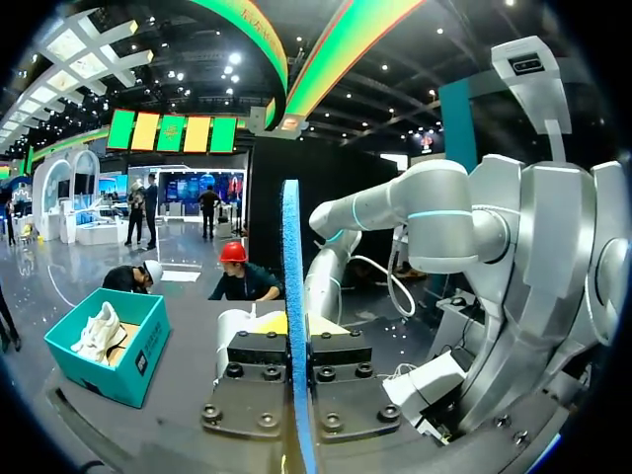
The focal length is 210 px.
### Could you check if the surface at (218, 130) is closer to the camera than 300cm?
No.

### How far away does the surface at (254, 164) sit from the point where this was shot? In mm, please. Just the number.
2030

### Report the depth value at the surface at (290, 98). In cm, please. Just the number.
514.3

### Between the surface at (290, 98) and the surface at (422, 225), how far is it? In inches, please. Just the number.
248.4

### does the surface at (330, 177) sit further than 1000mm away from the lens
Yes.

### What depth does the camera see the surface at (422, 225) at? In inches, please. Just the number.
11.3

